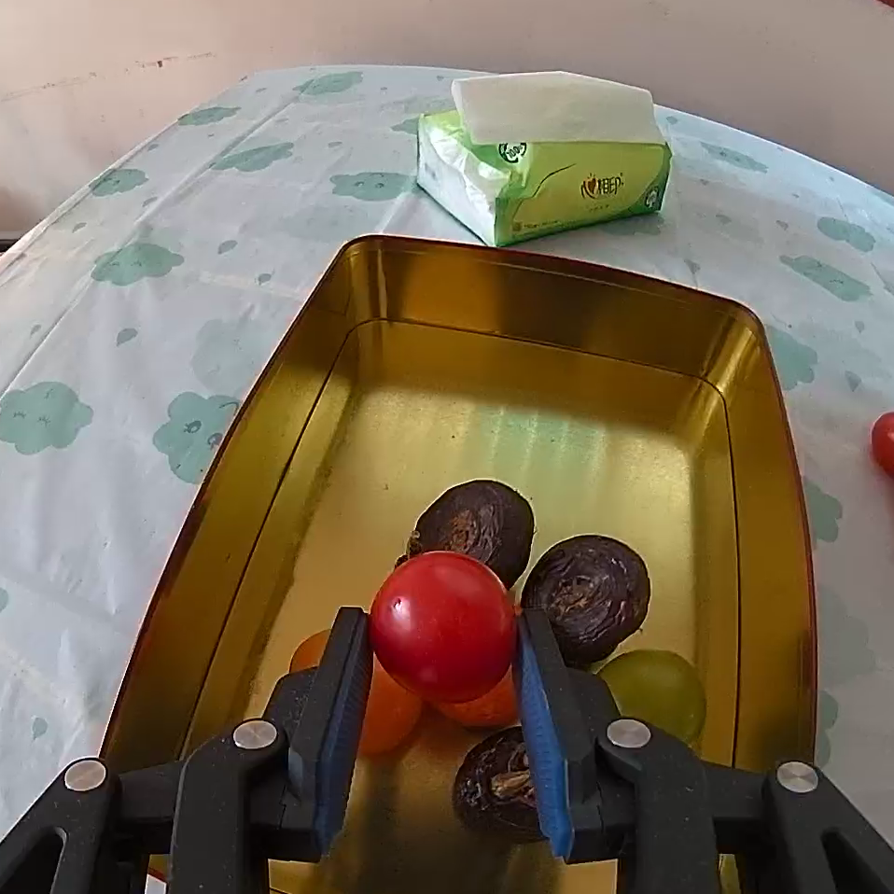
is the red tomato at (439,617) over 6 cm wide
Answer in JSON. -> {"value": false}
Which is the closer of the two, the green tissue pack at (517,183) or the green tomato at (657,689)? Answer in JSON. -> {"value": "green tomato"}
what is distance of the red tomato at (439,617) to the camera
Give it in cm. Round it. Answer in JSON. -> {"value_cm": 11}
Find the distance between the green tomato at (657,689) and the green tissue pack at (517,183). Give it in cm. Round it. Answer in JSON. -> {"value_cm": 25}
